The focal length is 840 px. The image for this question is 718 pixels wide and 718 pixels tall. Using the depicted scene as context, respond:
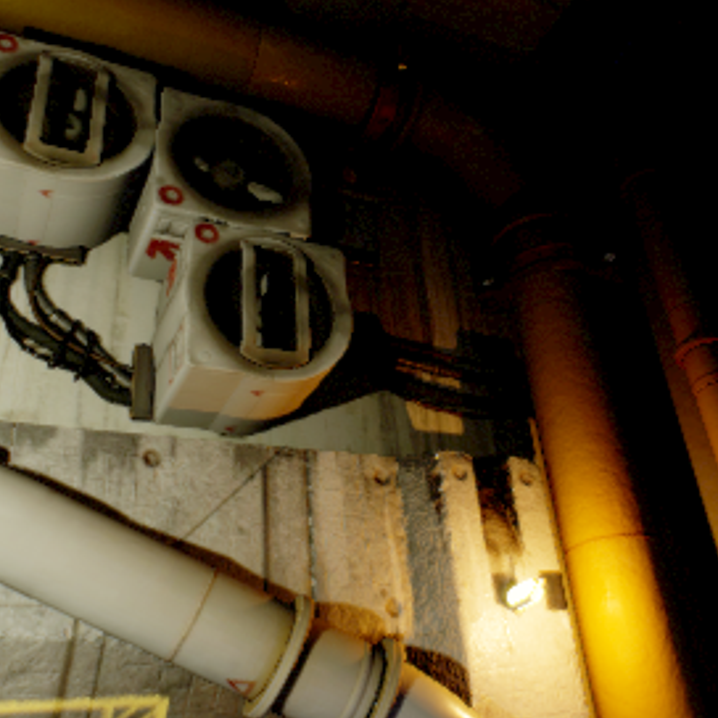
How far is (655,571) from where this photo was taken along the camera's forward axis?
418 centimetres

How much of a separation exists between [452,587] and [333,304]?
145cm

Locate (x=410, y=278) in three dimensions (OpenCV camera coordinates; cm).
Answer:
(35, -53, 536)

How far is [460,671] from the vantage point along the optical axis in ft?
12.5

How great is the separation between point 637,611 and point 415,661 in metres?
1.10

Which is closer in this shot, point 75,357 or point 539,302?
point 75,357

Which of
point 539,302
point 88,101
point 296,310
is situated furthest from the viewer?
point 539,302

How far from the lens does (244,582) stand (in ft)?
11.2

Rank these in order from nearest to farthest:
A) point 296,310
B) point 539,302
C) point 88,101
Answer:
1. point 296,310
2. point 88,101
3. point 539,302

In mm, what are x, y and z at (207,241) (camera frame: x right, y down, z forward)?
(-706, -575, 4048)

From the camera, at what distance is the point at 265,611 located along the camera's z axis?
330cm

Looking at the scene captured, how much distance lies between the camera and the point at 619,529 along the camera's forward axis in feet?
13.9

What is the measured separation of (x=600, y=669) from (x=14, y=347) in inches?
124

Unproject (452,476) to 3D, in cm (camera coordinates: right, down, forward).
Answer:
(48, 57, 425)

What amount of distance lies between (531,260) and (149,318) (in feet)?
7.29

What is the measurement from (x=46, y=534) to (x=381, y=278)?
107 inches

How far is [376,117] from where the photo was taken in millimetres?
5152

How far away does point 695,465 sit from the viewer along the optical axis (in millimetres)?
4703

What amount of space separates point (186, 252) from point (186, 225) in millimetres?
193

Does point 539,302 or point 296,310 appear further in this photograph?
point 539,302

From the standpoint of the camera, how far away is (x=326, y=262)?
4300 mm

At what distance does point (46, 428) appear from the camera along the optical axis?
3665 millimetres
